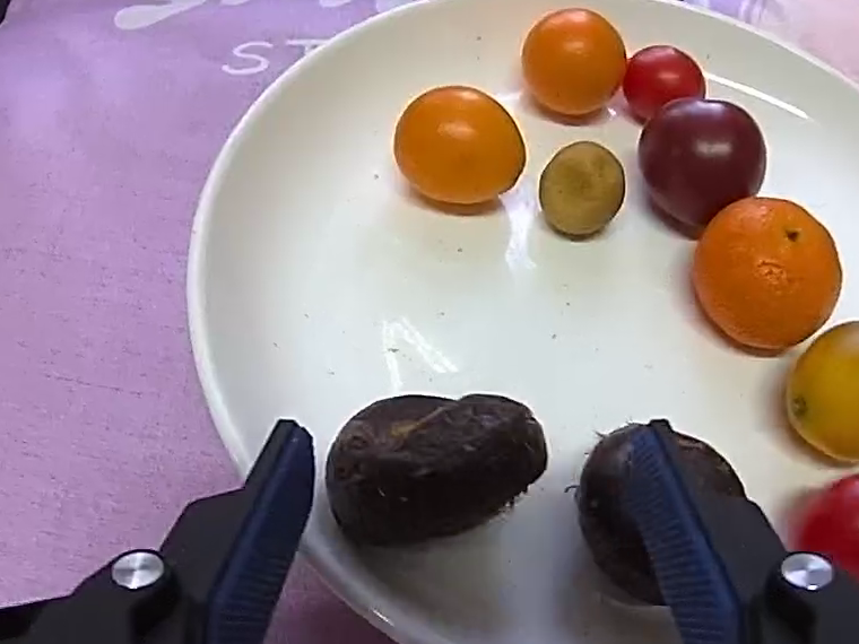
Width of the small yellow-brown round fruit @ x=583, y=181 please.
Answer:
About 2.8cm.
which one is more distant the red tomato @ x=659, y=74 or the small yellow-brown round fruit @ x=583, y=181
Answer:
The red tomato.
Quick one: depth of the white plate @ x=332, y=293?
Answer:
About 19.1cm.
